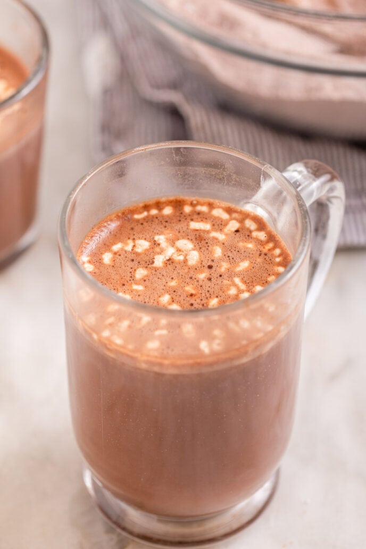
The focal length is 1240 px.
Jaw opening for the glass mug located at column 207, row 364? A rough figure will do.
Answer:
0.08 m
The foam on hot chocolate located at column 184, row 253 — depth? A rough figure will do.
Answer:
0.43 m
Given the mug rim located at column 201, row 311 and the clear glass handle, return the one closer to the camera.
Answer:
the mug rim
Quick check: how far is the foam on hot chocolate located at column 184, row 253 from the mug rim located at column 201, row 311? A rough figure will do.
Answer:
0.06 m
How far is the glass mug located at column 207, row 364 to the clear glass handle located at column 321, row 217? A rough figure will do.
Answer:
0.11 m
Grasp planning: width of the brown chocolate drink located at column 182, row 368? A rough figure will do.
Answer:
0.08 m
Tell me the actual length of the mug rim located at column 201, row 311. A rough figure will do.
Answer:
0.08 m
